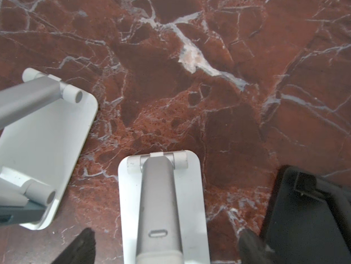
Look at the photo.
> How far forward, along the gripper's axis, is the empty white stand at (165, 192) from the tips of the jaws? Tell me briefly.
The approach-axis offset between the TCP and the empty white stand at (165, 192) is 2.3 cm.
